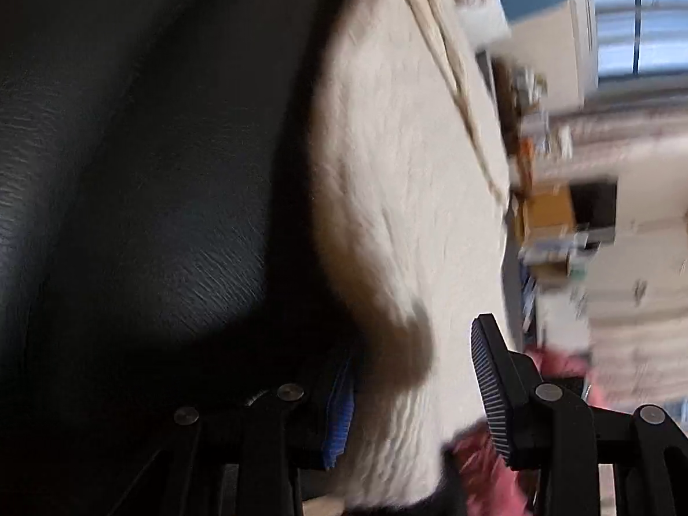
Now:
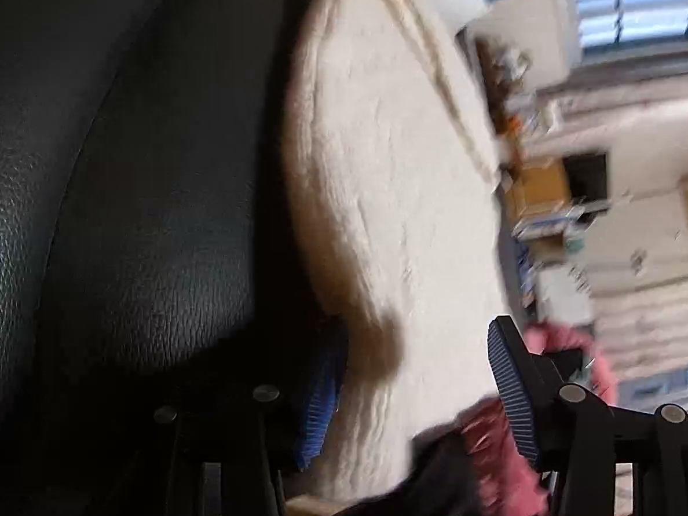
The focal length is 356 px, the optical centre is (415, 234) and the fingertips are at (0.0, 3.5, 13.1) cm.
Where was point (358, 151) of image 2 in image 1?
[382, 157]
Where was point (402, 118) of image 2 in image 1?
[423, 129]
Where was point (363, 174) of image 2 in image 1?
[386, 180]
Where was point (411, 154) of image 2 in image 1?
[431, 166]
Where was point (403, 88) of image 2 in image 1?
[426, 99]
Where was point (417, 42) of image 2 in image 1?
[442, 56]
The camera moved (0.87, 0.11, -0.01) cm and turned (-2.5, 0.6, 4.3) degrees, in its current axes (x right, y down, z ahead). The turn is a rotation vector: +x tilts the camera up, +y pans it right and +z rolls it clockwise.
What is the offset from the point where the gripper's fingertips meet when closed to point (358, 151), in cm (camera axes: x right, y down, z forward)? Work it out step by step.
In image 1: (382, 157)
Lens distortion: too large to triangulate
Depth ~ 16.1 cm
Right of the camera = (x - centre x) * depth / focal length = (358 - 415) * 16.1 / 356 = -2.6 cm
Down from the camera = (y - centre y) * depth / focal length = (151 - 234) * 16.1 / 356 = -3.8 cm
Offset = (right, down, depth) - fingertips = (-2.6, -3.8, 16.1) - (0.0, 3.5, 13.1) = (-2.6, -7.3, 3.0) cm
If I closed now, would that point be between the fingertips? no
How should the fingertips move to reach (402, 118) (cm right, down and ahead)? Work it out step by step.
In image 1: (423, 129)
Lens distortion: too large to triangulate
Depth ~ 23.1 cm
Right of the camera ~ -0.9 cm
Down from the camera ~ -7.8 cm
Offset = (right, down, depth) - fingertips = (-0.9, -7.8, 23.1) - (0.0, 3.5, 13.1) = (-0.9, -11.3, 10.0) cm
If I closed now, would that point be between the fingertips? no
